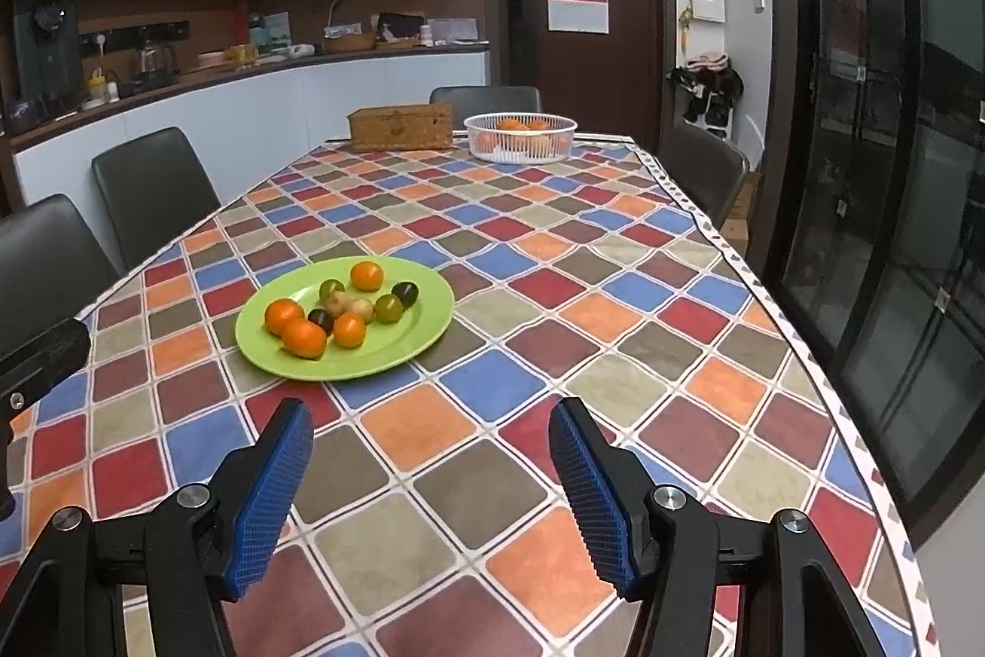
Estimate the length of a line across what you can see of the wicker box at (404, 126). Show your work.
Physical size: about 25.1 cm
Edges: (350, 129), (451, 125)
Size in pixels = sqrt((451 - 350)^2 + (129 - 125)^2) = 101 px
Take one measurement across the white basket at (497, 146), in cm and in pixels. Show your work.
Physical size: about 23.1 cm
Edges: (468, 138), (573, 138)
Size in pixels = 573 - 468 = 105 px
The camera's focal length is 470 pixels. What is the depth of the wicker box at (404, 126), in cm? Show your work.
Depth = focal length * physical size / size in pixels = 470 * 25.1 / 101 = 116.8 cm
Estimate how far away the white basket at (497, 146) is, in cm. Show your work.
Depth = focal length * physical size / size in pixels = 470 * 23.1 / 105 = 103.4 cm
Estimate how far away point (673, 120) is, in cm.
208.9
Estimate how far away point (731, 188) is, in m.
0.620
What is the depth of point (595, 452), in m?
0.092
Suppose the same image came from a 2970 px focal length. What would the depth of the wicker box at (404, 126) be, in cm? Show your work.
Depth = focal length * physical size / size in pixels = 2970 * 25.1 / 101 = 738.1 cm
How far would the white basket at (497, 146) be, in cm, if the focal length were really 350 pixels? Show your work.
Depth = focal length * physical size / size in pixels = 350 * 23.1 / 105 = 77.0 cm
